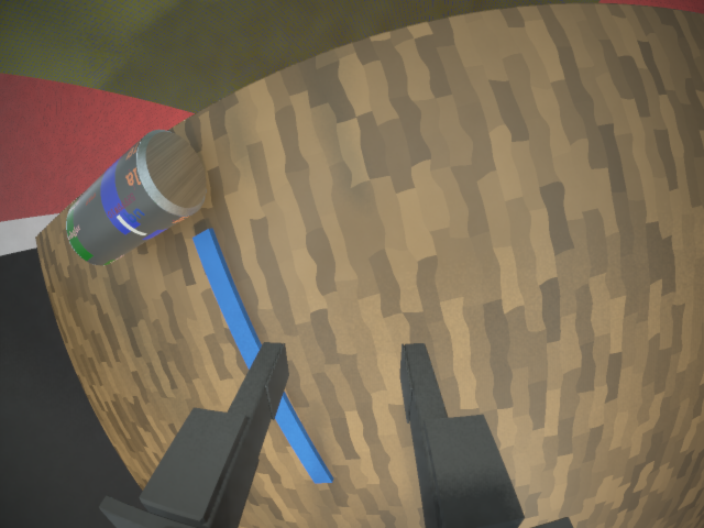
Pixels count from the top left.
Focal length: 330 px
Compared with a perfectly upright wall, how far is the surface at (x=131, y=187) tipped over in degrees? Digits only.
79
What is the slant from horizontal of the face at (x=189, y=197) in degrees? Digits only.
90
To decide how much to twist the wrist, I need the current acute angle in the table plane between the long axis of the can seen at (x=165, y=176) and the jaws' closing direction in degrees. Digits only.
19
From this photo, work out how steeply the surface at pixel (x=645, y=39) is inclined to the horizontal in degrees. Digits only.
0
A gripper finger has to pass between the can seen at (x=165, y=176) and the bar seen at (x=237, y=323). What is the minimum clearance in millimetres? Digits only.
18
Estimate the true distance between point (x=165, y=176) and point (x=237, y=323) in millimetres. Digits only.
120
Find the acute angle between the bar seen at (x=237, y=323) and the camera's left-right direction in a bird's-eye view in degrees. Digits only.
68
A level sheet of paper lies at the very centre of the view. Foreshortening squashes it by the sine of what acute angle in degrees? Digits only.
72
